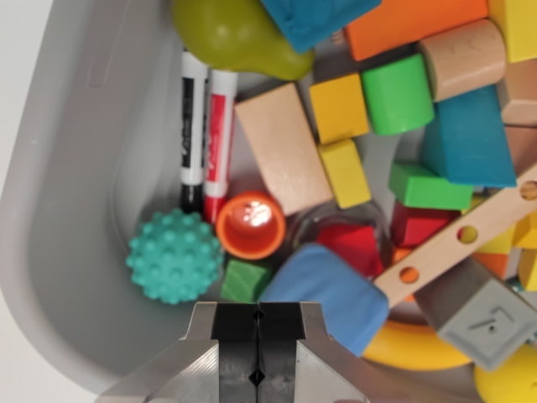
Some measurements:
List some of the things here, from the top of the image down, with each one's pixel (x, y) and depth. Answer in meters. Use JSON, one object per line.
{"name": "green pear", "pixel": [233, 35], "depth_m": 0.247}
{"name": "black marker", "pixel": [195, 73], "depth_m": 0.294}
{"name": "red marker", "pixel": [224, 85], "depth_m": 0.298}
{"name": "green cylinder block", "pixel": [398, 94], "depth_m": 0.282}
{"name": "yellow block", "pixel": [339, 107], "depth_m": 0.289}
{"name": "blue block", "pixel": [466, 143], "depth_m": 0.293}
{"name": "yellow block", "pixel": [341, 161], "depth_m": 0.289}
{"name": "wooden strip with holes", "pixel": [494, 216], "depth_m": 0.300}
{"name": "orange cup", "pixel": [252, 225], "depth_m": 0.345}
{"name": "yellow block", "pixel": [503, 243], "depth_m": 0.334}
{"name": "teal spiky ball", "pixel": [175, 256], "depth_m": 0.287}
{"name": "gray block", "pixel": [469, 307], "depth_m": 0.291}
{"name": "blue block", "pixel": [354, 309], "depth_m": 0.284}

